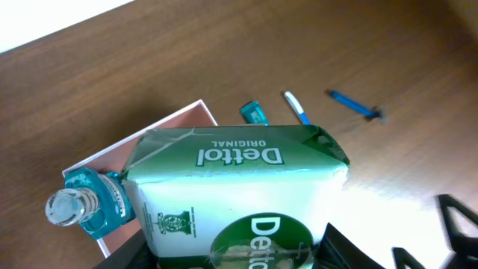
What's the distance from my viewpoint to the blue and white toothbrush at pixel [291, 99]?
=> 448 mm
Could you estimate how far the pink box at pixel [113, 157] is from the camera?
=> 344 mm
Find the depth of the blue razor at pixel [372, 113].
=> 479 mm
